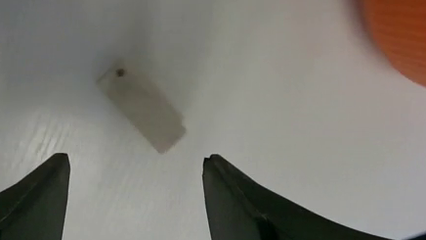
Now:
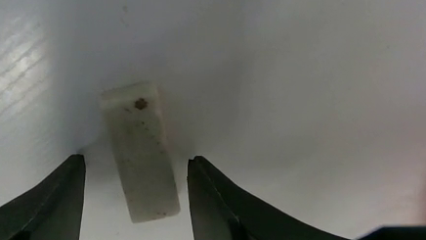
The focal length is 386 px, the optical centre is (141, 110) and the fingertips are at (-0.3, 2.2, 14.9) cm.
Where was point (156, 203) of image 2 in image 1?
[169, 131]
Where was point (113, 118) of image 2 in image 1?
[109, 91]
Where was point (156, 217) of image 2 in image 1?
[174, 142]
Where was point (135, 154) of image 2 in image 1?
[136, 105]
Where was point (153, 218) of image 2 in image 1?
[171, 143]
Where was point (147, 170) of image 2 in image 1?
[150, 112]
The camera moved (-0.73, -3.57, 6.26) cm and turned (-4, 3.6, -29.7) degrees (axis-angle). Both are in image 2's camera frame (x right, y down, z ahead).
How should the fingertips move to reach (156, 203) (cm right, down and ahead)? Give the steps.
Match in image 1: (169, 131)
Lens distortion: small
Without the rotation = (169, 131) rotated by (4, -3.6, 29.7) degrees = (139, 110)
Shift in y = 110 - 203 = -93 px
Pixels from centre = 110 - 110 = 0 px
Depth = (focal length · move down - pixels from centre · move ahead) / shift = (386 · (-3.57) - 0 · 6.26) / (-93) = (-1378.02 - 0) / (-93) = -1378.02 / (-93) = 14.8 cm
Right of the camera = (x - centre x) · depth / focal length = (156 - 141) · 14.8 / 386 = 0.6 cm
Down from the camera = (y - centre y) · depth / focal length = (203 - 110) · 14.8 / 386 = 3.6 cm
Offset = (right, down, depth) - fingertips = (0.6, 3.6, 14.8) - (-0.3, 2.2, 14.9) = (0.9, 1.4, -0.1) cm
Between the fingers? yes
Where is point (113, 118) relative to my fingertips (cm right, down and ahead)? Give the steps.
Match in image 1: (109, 91)
Lens distortion: small
Without the rotation = (109, 91) rotated by (4, -3.6, 29.7) degrees = (106, 45)
Shift in y = 45 - 118 = -73 px
Pixels from centre = 45 - 110 = -65 px
Depth = (focal length · move down - pixels from centre · move ahead) / shift = (386 · (-3.57) - (-65) · 6.26) / (-73) = (-1378.02 - (-406.9)) / (-73) = -971.12 / (-73) = 13.3 cm
Right of the camera = (x - centre x) · depth / focal length = (113 - 141) · 13.3 / 386 = -1.0 cm
Down from the camera = (y - centre y) · depth / focal length = (118 - 110) · 13.3 / 386 = 0.3 cm
Offset = (right, down, depth) - fingertips = (-1.0, 0.3, 13.3) - (-0.3, 2.2, 14.9) = (-0.7, -1.9, -1.6) cm
Between the fingers? no
